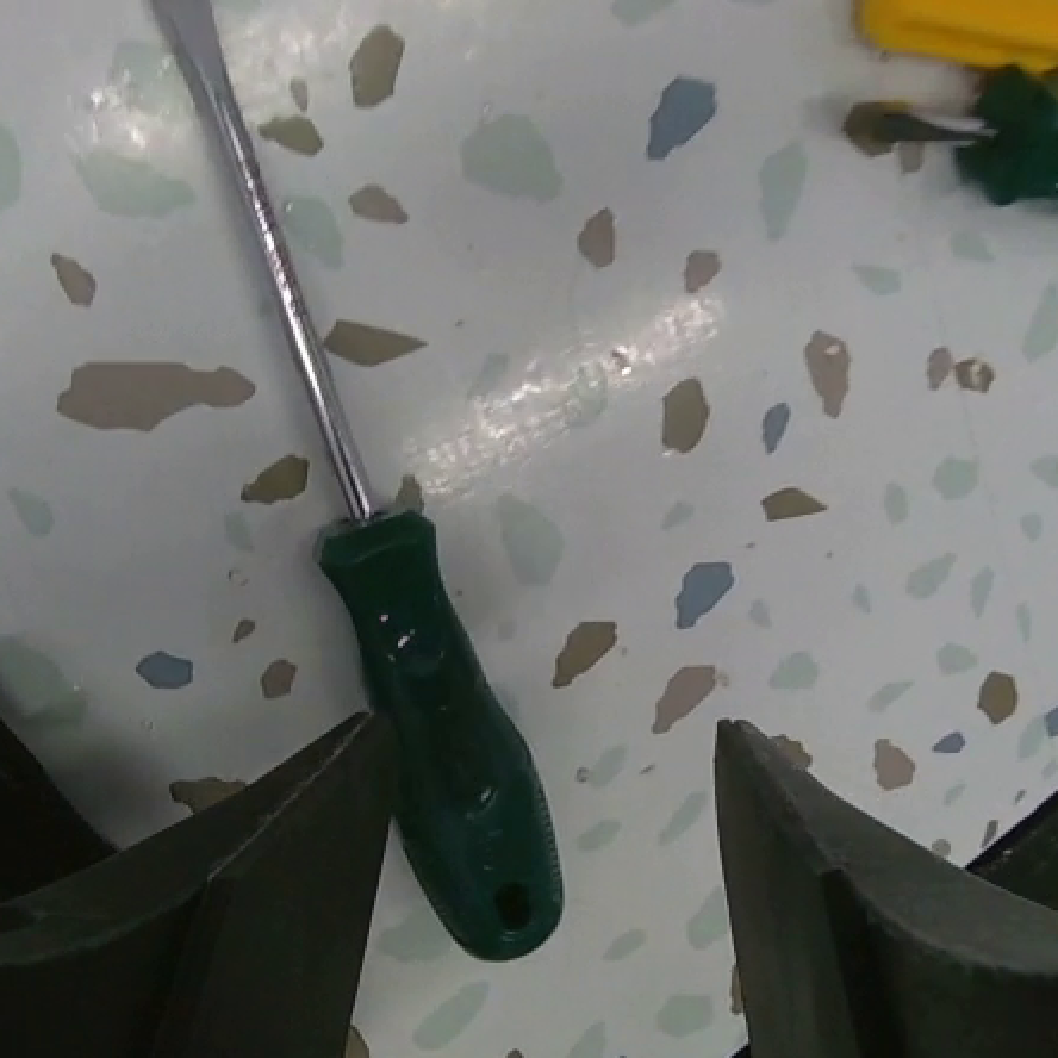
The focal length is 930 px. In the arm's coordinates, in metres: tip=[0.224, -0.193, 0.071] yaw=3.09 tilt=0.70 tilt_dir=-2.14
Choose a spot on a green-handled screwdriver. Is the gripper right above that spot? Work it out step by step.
Green-handled screwdriver: pixel (475, 820)
Spot straight below the gripper: (484, 660)
Offset right in the image ≈ -0.004 m
Offset up in the image ≈ -0.030 m
Image right, in the arm's axes = (cos(yaw), sin(yaw)) = (cos(3.09), sin(3.09)) = (-0.999, 0.052)
Image up, in the arm's axes = (-sin(yaw), cos(yaw)) = (-0.052, -0.999)
Move = offset right × image right + offset up × image up = -0.004 × (-0.999, 0.052) + (-0.030) × (-0.052, -0.999) = (0.006, 0.030) m
New position = tip + move = (0.224, -0.193) + (0.006, 0.030) = (0.230, -0.163) m
Length of the move = √(0.006² + 0.030²) = 0.031 m
Lined up (within 0.02 m)? 0.031 ≥ 0.02, so no
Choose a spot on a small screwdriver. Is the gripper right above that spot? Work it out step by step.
Small screwdriver: pixel (978, 41)
Spot straight below the gripper: (484, 660)
Offset right in the image ≈ 0.111 m
Offset up in the image ≈ 0.124 m
Image right, in the arm's axes = (cos(yaw), sin(yaw)) = (cos(3.09), sin(3.09)) = (-0.999, 0.052)
Image up, in the arm's axes = (-sin(yaw), cos(yaw)) = (-0.052, -0.999)
Move = offset right × image right + offset up × image up = 0.111 × (-0.999, 0.052) + 0.124 × (-0.052, -0.999) = (-0.117, -0.118) m
New position = tip + move = (0.224, -0.193) + (-0.117, -0.118) = (0.107, -0.311) m
Length of the move = √((-0.117)² + (-0.118)²) = 0.166 m
Lined up (within 0.02 m)? 0.166 ≥ 0.02, so no
